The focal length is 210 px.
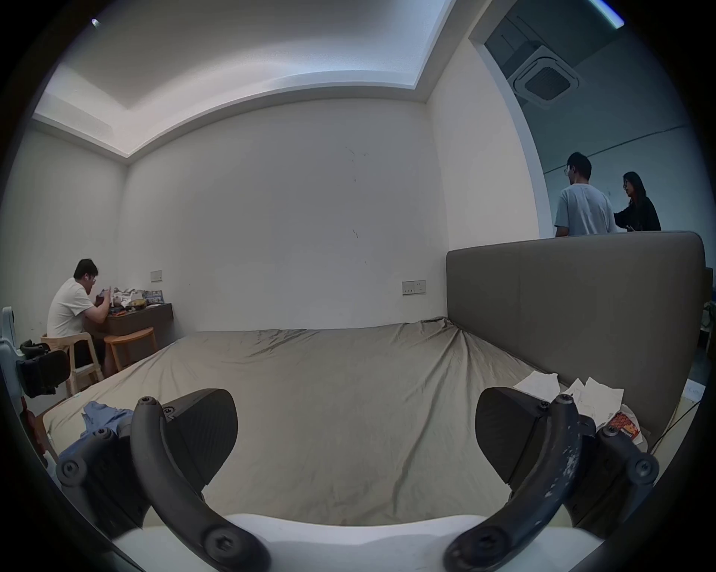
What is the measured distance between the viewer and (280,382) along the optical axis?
2.423ft

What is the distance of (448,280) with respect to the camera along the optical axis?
1.394 m

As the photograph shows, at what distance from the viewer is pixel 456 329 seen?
1210mm

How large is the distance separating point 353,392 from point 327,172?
4.502 ft

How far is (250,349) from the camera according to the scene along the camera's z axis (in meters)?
1.070

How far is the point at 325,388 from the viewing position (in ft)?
2.317

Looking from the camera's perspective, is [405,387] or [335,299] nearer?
[405,387]

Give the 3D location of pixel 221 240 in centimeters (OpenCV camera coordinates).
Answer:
(-101.9, -34.3, 134.6)

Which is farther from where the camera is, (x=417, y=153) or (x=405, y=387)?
(x=417, y=153)

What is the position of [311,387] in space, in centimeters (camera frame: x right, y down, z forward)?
(-17.2, 37.0, 71.1)

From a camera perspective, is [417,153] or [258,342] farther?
[417,153]

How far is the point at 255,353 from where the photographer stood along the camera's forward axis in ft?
3.328

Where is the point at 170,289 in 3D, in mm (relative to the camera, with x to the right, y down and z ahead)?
(-1598, 25, 1342)

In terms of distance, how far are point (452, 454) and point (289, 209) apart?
153.5 centimetres

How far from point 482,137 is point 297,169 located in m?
1.223

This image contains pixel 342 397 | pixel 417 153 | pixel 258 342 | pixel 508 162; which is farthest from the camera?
pixel 417 153

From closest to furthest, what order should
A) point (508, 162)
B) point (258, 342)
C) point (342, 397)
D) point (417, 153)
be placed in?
point (342, 397)
point (508, 162)
point (258, 342)
point (417, 153)

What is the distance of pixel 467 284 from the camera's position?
1.143 meters

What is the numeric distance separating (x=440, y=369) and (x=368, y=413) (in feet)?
1.207

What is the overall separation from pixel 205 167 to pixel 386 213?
1.549 meters

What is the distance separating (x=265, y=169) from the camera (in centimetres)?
132.0

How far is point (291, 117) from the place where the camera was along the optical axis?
1288 mm

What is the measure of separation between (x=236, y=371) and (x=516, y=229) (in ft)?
4.596
